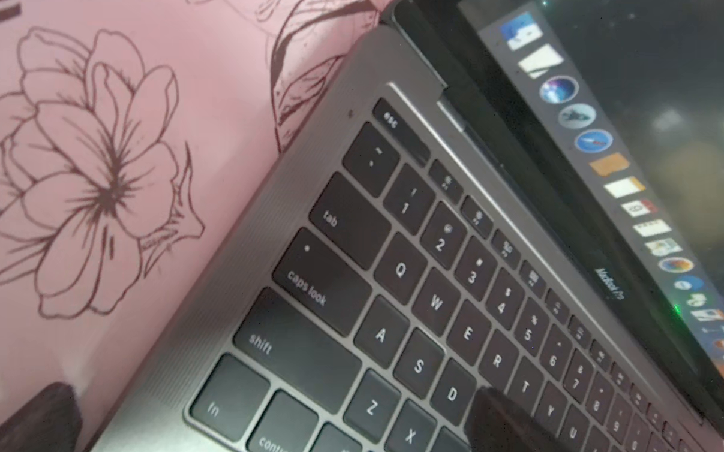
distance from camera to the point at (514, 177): 16.7 centimetres
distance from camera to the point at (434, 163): 14.3 centimetres
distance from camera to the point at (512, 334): 17.3 centimetres
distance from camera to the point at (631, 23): 11.8 centimetres
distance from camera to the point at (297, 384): 11.8 centimetres
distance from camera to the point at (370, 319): 13.1 centimetres
